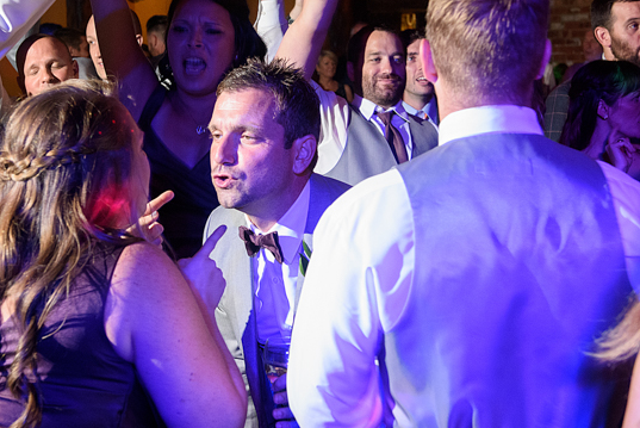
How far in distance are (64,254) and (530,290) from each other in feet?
2.15

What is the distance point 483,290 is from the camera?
3.78 ft

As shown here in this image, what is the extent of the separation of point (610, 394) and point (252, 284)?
0.84 m

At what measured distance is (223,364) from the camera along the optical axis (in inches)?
50.7

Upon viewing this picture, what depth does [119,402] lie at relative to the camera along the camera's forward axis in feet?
4.04

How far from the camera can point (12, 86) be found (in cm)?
637

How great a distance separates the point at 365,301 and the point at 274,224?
30.5 inches

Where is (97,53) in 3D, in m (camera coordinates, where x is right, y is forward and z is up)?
(-0.99, 3.69, 0.71)

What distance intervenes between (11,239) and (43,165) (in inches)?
4.7

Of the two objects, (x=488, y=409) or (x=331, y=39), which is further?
(x=331, y=39)

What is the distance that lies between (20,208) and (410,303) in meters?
0.59

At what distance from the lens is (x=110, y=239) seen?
1.25 m

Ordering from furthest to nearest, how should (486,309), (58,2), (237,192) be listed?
(58,2) → (237,192) → (486,309)

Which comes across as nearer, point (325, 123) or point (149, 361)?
point (149, 361)

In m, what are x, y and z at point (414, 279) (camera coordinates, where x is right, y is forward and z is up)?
(0.13, 1.16, -0.09)

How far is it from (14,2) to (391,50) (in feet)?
8.22

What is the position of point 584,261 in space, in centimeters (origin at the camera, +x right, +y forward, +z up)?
(36, 117, -6)

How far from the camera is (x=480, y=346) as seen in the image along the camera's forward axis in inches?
45.7

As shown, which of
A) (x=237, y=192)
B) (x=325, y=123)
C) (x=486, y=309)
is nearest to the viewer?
(x=486, y=309)

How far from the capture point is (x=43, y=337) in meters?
1.18

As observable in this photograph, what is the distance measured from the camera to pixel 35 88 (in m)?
3.13

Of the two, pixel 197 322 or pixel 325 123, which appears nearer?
pixel 197 322

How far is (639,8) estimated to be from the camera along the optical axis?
3923 mm
